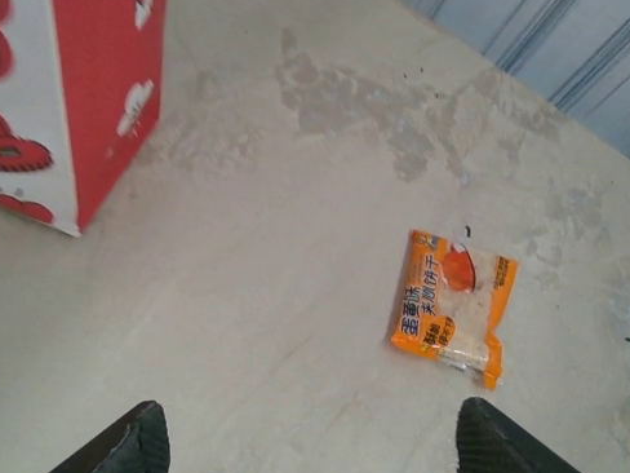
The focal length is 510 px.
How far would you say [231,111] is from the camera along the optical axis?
0.37 meters

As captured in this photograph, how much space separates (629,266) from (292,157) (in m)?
0.31

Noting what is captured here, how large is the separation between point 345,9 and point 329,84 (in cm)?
11.1

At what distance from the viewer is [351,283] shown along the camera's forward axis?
0.33 metres

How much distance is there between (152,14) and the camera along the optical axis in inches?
9.64

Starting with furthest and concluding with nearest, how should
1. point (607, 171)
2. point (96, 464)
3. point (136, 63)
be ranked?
point (607, 171) → point (136, 63) → point (96, 464)

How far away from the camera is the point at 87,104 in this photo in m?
0.22

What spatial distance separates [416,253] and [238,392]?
0.16 metres

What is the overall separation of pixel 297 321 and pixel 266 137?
0.14 meters

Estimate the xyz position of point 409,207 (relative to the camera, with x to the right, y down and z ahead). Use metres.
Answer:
(0.072, -0.022, 0.385)

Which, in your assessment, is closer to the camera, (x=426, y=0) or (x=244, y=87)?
(x=244, y=87)

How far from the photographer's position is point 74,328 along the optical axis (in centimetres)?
26.0

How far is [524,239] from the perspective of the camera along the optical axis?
1.343 feet

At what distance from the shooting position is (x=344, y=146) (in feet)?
1.29

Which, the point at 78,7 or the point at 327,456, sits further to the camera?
the point at 327,456

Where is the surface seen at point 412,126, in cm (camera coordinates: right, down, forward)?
(8.3, -9.4, 43.4)

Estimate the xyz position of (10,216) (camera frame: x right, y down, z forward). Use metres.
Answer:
(-0.171, -0.011, 0.278)

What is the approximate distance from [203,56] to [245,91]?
0.04 m

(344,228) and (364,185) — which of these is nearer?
(344,228)

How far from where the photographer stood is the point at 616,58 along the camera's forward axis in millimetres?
534

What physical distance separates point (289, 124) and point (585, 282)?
0.27 meters

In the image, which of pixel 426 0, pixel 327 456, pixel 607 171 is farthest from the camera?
pixel 426 0

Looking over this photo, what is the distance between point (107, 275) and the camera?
28.0 cm
